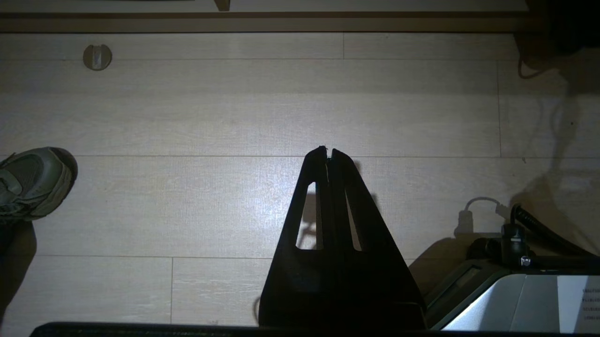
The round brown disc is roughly 2.2 inches across.
